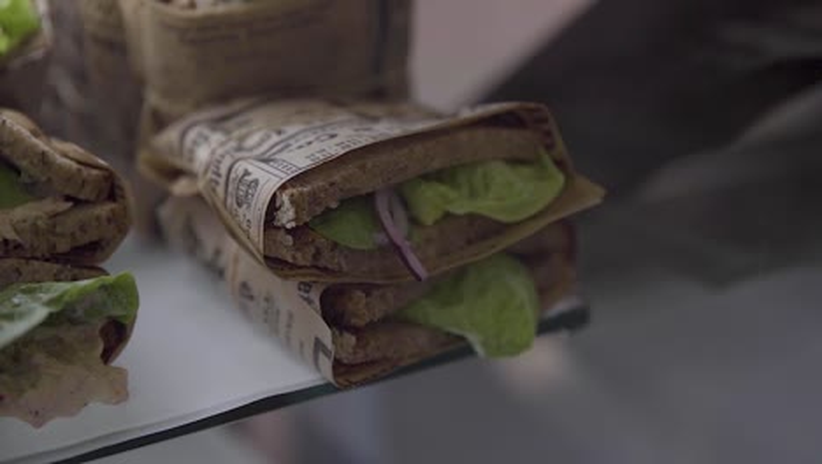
[INFO] the newspaper wrapper at [320, 137] depth (from camera): 615 millimeters.
[INFO] distance from camera to the sliced red onion: 605 millimeters.
[INFO] distance the sliced red onion at [396, 231] to the newspaper wrapper at [320, 137]: 44 millimeters.
[INFO] depth of the wrapped sandwich at [371, 185]: 597 millimeters.
[INFO] extra depth of the point at [742, 29] over the brown bread slice at [396, 166]: 214 millimeters.
[INFO] the sandwich half at [415, 204] z distance from camera: 615 millimeters.
[INFO] the point at [213, 324] depth: 655 millimeters.
